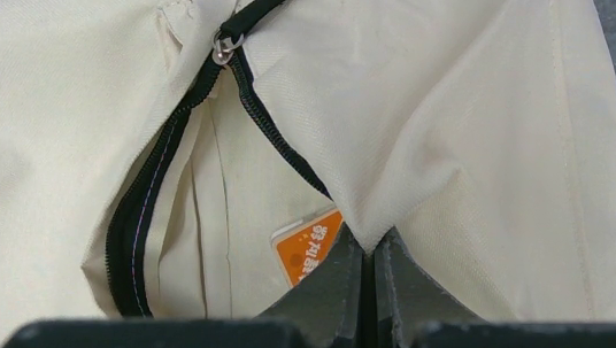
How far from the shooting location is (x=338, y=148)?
0.492ft

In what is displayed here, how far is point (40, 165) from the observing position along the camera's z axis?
0.779ft

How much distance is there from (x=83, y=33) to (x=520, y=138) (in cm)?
18.9

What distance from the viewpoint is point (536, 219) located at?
205 millimetres

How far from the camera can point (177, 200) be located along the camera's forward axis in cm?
23.8

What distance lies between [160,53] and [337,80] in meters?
0.084

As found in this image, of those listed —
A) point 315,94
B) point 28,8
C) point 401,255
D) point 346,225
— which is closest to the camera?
point 401,255

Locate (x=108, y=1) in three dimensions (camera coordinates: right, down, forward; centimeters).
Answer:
(-8.1, -7.1, 21.6)

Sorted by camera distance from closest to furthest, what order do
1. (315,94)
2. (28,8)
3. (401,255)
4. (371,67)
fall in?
1. (401,255)
2. (315,94)
3. (371,67)
4. (28,8)

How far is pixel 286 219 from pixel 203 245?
0.040m

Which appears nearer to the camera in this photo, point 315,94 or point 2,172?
point 315,94

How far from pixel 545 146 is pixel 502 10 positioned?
0.205ft

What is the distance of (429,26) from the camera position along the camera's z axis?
0.203 m

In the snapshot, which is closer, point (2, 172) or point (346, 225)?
point (346, 225)

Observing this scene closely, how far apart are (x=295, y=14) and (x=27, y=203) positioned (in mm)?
148

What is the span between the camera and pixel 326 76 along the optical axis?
0.590 feet

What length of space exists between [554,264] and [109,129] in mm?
205

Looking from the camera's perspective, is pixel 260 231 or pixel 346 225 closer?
pixel 346 225

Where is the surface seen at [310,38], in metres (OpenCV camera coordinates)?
(0.002, -0.053, 0.195)

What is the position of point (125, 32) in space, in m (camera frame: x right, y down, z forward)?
(-0.075, -0.059, 0.218)

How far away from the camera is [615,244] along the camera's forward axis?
204 millimetres

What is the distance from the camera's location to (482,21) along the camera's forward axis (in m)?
0.206

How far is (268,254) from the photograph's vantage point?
0.797 ft
